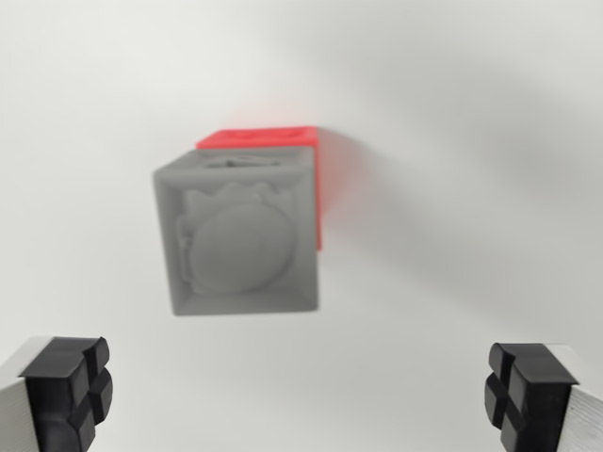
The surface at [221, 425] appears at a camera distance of 12.4 inches.
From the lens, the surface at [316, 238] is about 6.6 inches away.
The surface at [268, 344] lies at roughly 11.7 inches from the camera.
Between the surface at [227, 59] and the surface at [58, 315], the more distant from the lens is the surface at [58, 315].
